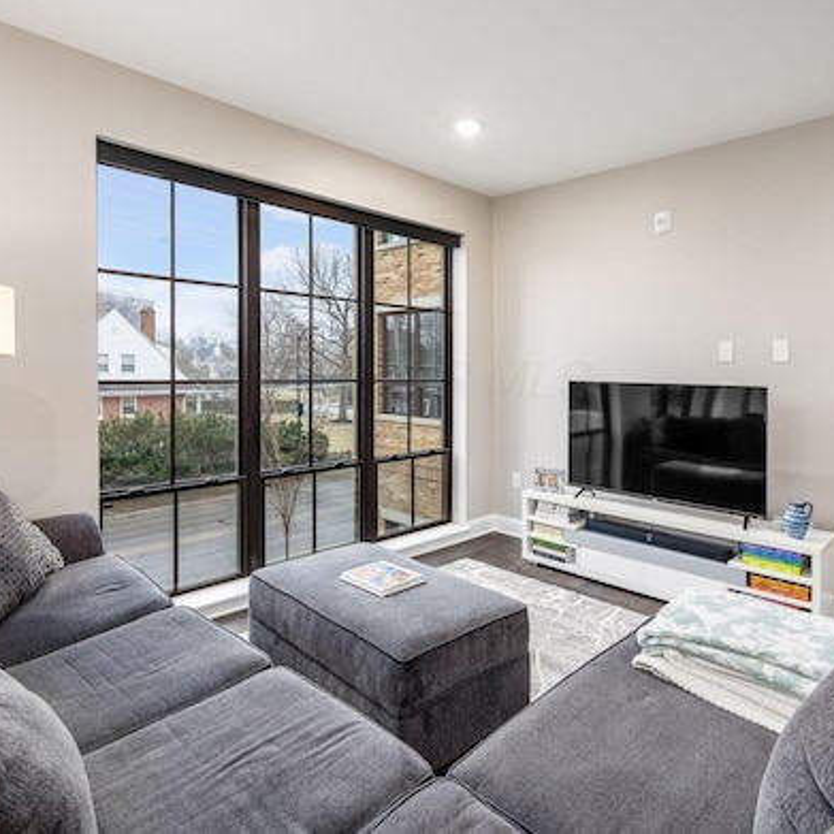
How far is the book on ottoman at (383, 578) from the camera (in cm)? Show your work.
Edge pixels: (339, 576), (426, 582)
True size ≈ 32.3 cm
Size in pixels = √((426 − 339)² + (582 − 576)²) = 87 px
Focal length ≈ 600 px
Depth = focal length × true size ÷ size in pixels = 600 × 32.3 ÷ 87 = 222.8 cm
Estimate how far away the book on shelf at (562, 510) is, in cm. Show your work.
Edge pixels: (533, 508), (584, 517)
True size ≈ 33.4 cm
Size in pixels = √((584 − 533)² + (517 − 508)²) = 52 px
Depth = focal length × true size ÷ size in pixels = 600 × 33.4 ÷ 52 = 385.4 cm
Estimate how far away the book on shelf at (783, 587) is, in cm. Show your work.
Edge pixels: (746, 581), (812, 595)
True size ≈ 33.0 cm
Size in pixels = √((812 − 746)² + (595 − 581)²) = 67 px
Depth = focal length × true size ÷ size in pixels = 600 × 33.0 ÷ 67 = 295.5 cm
